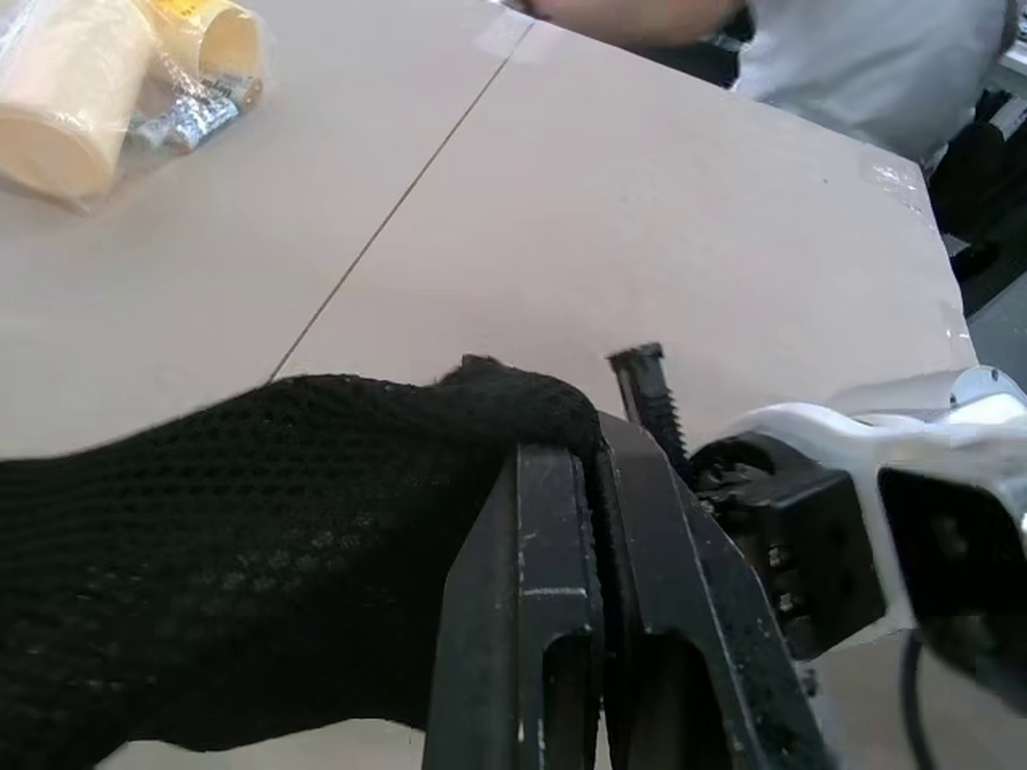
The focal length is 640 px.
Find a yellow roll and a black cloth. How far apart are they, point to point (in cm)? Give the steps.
Yellow roll: at (76, 63), depth: about 29.4 cm
Black cloth: at (222, 578), depth: about 9.8 cm
Difference in the image plane: about 24.2 cm
Depth difference = 29.4 - 9.8 = 19.6 cm
Total distance = sqrt(difference in the image plane^2 + depth difference^2) = sqrt(24.2^2 + 19.6^2) = 31.1 cm
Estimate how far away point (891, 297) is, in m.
0.432
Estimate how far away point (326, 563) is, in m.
0.096
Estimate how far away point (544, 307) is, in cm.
34.6
